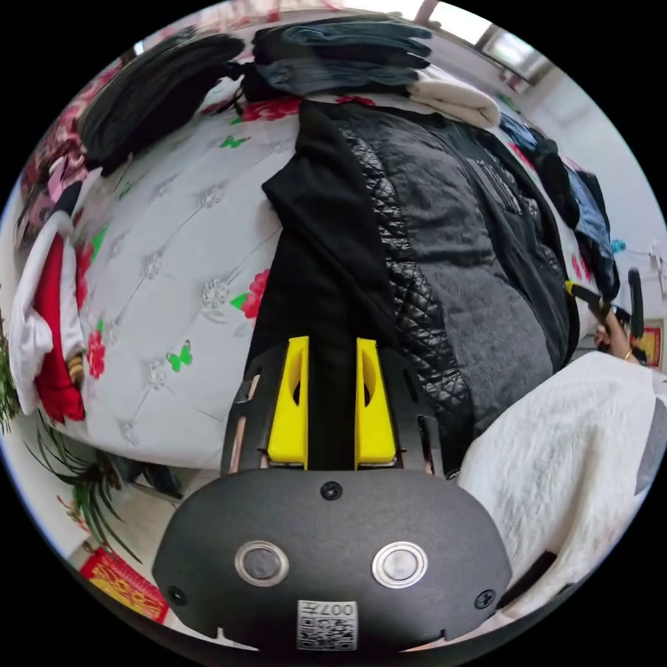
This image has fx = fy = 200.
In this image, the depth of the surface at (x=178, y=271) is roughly 18.2 centimeters.
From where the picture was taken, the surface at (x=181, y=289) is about 18.2 centimeters away.
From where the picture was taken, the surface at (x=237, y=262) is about 18.9 centimeters away.
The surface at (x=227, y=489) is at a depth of 4.3 centimeters.
